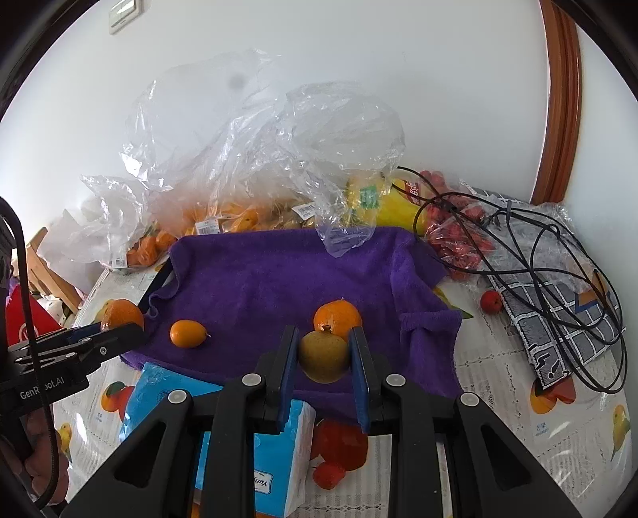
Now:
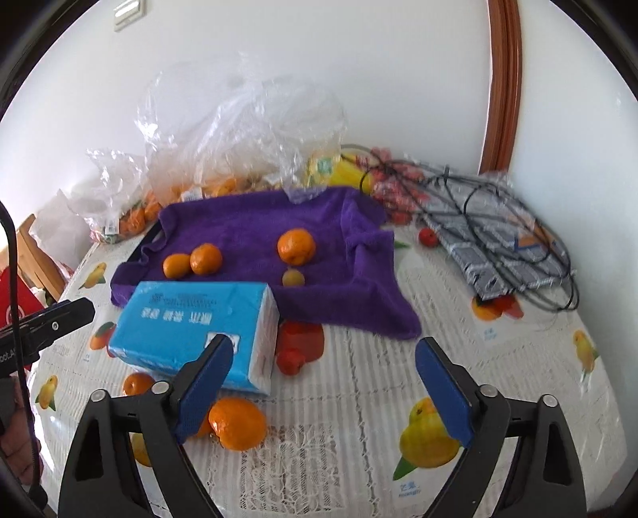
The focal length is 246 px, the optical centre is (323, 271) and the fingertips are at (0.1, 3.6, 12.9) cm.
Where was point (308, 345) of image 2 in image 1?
[348, 452]
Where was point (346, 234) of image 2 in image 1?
[400, 305]
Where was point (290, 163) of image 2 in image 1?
[328, 203]
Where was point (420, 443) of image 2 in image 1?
out of view
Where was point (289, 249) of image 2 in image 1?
[329, 330]
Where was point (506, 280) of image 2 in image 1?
[567, 359]
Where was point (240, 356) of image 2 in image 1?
[274, 498]
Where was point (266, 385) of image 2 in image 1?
[301, 498]
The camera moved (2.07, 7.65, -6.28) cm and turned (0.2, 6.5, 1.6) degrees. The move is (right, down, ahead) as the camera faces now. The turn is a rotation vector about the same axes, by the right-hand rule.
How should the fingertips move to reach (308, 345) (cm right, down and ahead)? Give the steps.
In image 1: (348, 452)
Lens distortion: too large to triangulate
Estimated depth ≈ 22.3 cm
Right of the camera ≈ -1.4 cm
Down from the camera ≈ 6.9 cm
Offset = (right, down, depth) - fingertips = (-1.4, 6.9, 22.3) - (0.1, 3.6, 12.9) = (-1.5, 3.3, 9.4) cm
Is that point where the fingertips would close? no
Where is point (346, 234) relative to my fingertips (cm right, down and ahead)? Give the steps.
In image 1: (400, 305)
Lens distortion: small
Without the rotation = (400, 305) rotated by (-0.2, -6.5, -1.6) degrees = (371, 303)
Parallax in y = 303 - 234 = 69 px
Pixels from centre = 303 - 271 = 32 px
Depth = (focal length · move down - pixels from centre · move ahead) / parallax = (246 · 7.65 - 32 · (-6.28)) / 69 = (1881.9 - (-200.96)) / 69 = 2082.86 / 69 = 30.2 cm
Right of the camera = (x - centre x) · depth / focal length = (346 - 323) · 30.2 / 246 = 2.8 cm
Down from the camera = (y - centre y) · depth / focal length = (234 - 271) · 30.2 / 246 = -4.5 cm
Offset = (right, down, depth) - fingertips = (2.8, -4.5, 30.2) - (0.1, 3.6, 12.9) = (2.7, -8.1, 17.3) cm
Is that point where the fingertips would close? no
